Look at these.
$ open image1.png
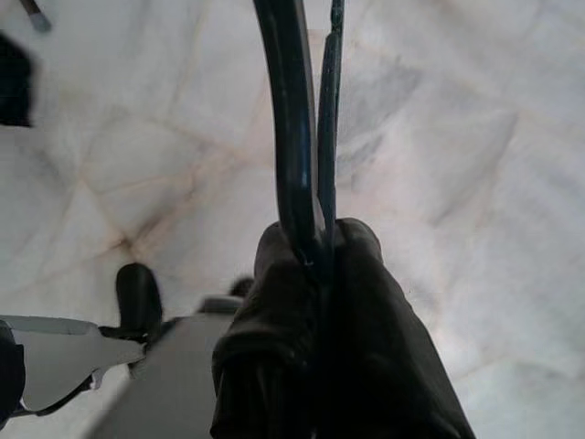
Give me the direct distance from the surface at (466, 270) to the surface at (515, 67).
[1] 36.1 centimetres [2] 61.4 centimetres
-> 1
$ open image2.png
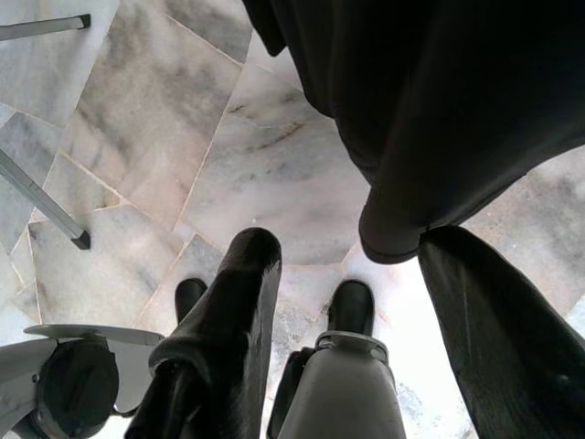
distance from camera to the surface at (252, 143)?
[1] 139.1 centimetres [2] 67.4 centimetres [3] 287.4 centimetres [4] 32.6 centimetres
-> 2
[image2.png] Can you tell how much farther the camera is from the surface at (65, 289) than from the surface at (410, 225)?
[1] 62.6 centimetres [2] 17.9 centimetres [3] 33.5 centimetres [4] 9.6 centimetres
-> 1
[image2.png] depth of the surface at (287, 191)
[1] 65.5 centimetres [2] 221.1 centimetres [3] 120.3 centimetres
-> 1
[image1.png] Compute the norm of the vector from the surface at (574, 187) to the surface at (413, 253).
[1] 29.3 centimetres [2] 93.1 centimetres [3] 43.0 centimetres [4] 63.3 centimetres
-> 1
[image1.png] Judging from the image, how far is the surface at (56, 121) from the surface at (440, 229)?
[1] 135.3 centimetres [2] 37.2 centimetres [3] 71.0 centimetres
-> 3
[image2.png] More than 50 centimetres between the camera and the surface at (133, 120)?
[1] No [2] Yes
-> 2
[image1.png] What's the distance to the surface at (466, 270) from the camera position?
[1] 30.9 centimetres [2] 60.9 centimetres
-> 2
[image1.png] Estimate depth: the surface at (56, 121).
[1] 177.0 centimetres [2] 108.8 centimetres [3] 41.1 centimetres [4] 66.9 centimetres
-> 4
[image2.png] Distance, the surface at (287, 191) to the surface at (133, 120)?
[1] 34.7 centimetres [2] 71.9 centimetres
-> 1
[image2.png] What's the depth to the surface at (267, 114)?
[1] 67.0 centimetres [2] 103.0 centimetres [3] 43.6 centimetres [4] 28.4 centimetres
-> 1
